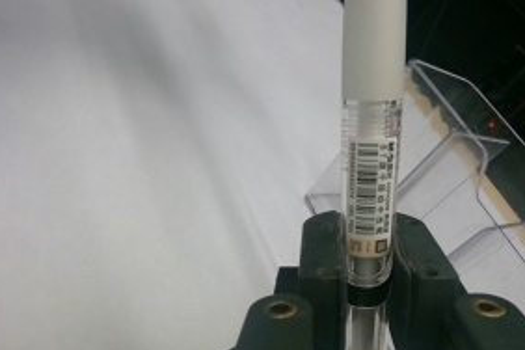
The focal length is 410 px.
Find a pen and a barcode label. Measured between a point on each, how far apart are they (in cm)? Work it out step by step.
Pen: at (373, 19), depth ≈ 7.1 cm
Barcode label: at (371, 153), depth ≈ 7.5 cm
Offset across the image ≈ 2.3 cm
Depth offset = 7.5 − 7.1 = 0.4 cm
Distance = √(offset across the image² + depth offset²) = √(2.3² + 0.4²) = 2.3 cm
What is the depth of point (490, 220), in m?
0.163
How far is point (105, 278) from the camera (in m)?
0.153
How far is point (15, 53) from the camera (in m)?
0.194
